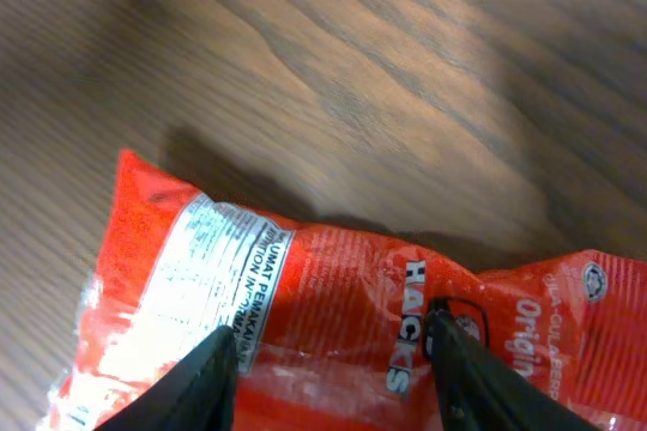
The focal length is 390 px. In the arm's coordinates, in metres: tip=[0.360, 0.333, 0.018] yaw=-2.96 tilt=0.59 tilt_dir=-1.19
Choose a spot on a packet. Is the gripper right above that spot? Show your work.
Packet: at (320, 289)
Going straight down, the gripper lands at: (325, 356)
Error right in the picture ≈ -0.001 m
Error up in the picture ≈ 0.016 m
Picture right, in the arm's axes = (cos(yaw), sin(yaw)) = (cos(-2.96), sin(-2.96)) = (-0.984, -0.181)
Picture up, in the arm's axes = (-sin(yaw), cos(yaw)) = (0.181, -0.984)
Move = error right × picture right + error up × picture up = -0.001 × (-0.984, -0.181) + 0.016 × (0.181, -0.984) = (0.004, -0.016) m
Target = tip + move = (0.360, 0.333) + (0.004, -0.016) = (0.364, 0.317) m
Length of the move = √(0.004² + (-0.016)²) = 0.016 m
Lined up (within 0.02 m)? 0.016 < 0.02, so yes
